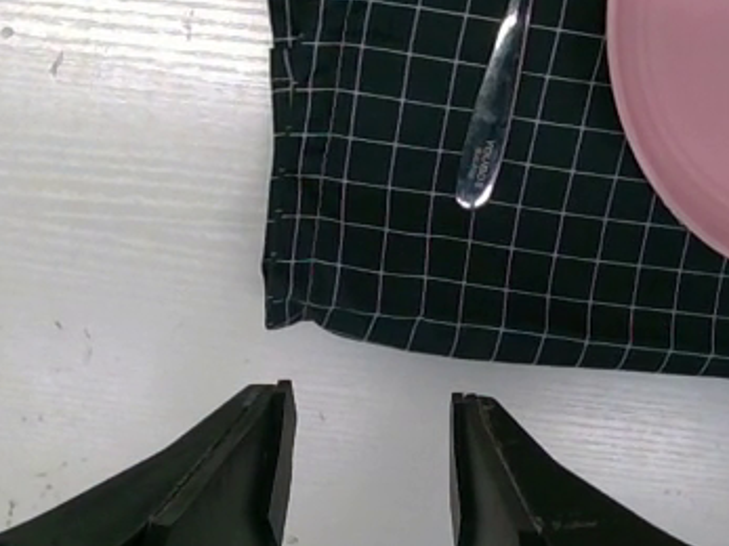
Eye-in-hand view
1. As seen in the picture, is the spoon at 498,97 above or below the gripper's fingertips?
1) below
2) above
2) above
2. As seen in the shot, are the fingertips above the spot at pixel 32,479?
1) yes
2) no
1) yes
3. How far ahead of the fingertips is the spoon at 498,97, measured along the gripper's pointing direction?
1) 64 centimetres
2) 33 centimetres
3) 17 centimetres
3) 17 centimetres
